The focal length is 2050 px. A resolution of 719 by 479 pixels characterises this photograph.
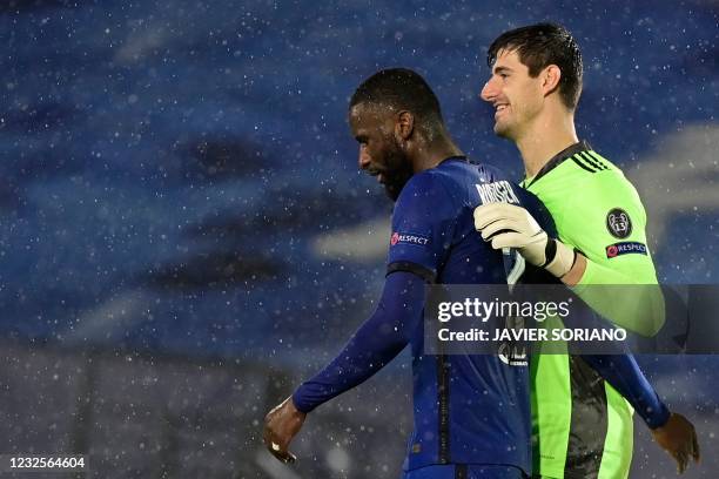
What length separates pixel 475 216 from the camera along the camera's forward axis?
27.1 feet

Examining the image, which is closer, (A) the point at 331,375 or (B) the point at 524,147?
(A) the point at 331,375

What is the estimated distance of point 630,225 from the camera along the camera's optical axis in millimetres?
9648

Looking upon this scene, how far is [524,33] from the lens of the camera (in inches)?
423

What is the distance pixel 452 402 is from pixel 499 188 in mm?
1353

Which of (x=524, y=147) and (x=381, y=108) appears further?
(x=524, y=147)

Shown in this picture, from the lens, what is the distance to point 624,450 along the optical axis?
30.9 feet

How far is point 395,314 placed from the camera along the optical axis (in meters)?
7.89

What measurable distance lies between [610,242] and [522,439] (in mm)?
1847

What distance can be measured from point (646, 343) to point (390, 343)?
7.24 ft

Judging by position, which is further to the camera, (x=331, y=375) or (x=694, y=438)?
(x=694, y=438)

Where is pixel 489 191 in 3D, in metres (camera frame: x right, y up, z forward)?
(0.54, 0.20, 8.55)

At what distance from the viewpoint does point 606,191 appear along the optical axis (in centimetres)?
979

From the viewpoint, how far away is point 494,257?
8.42 m

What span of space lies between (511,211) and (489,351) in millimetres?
728

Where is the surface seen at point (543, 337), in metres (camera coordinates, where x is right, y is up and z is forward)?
(0.82, -0.44, 9.11)

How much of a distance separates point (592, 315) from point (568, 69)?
181 centimetres

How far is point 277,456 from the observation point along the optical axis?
317 inches

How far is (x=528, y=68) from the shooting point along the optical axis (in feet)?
34.9

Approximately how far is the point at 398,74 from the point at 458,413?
194 cm

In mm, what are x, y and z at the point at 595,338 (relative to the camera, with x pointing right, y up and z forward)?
(1052, -443, 9172)
